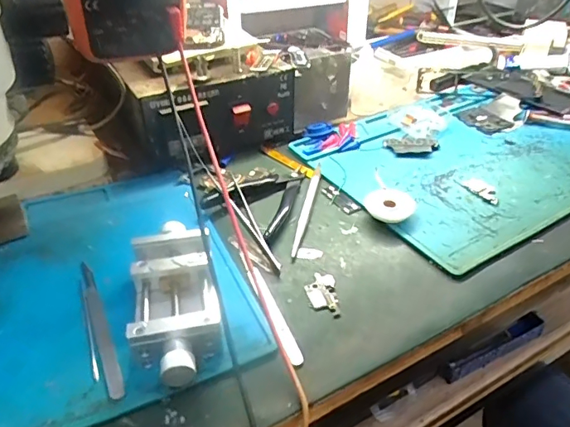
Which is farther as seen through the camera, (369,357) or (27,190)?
(27,190)

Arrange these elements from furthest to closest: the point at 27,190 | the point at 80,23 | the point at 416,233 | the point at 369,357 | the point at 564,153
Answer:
the point at 564,153 → the point at 27,190 → the point at 416,233 → the point at 80,23 → the point at 369,357

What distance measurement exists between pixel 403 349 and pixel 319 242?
12.3 cm

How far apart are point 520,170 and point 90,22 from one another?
42.0 cm

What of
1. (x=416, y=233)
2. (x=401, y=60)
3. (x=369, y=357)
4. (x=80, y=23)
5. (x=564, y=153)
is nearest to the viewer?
(x=369, y=357)

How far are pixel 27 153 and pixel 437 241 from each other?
0.396 meters

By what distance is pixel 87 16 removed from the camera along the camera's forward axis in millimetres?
362

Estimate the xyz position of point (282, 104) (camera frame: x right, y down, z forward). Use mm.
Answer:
(-3, -117, 523)

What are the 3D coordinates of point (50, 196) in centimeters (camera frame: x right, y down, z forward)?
(-22.0, -1.6, 46.8)

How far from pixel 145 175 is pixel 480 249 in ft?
1.071

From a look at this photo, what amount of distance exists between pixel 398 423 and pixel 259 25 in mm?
610

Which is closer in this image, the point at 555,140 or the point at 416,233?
the point at 416,233

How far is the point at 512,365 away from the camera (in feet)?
1.608

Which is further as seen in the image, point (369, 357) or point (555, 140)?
point (555, 140)

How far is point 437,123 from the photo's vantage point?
0.575 metres

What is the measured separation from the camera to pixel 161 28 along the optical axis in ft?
1.267

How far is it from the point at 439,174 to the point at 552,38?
35.4cm

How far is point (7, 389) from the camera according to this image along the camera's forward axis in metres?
0.305

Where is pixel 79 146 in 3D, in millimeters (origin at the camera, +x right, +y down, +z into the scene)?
(-213, -70, 514)

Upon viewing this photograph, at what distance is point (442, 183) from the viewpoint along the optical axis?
48.0cm

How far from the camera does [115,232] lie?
42.0 cm

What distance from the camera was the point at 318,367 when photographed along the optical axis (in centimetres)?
31.9

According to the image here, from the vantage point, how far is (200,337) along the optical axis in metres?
0.313
